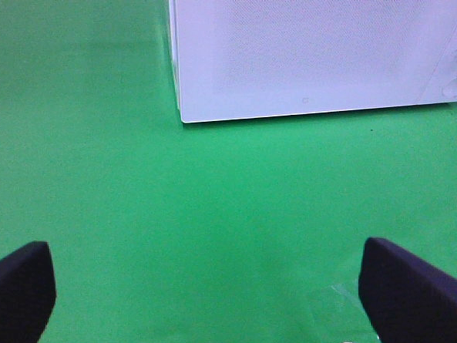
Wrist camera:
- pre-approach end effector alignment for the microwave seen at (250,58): Right 0.057 metres / up 0.032 metres.
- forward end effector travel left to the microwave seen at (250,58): 0.388 metres.
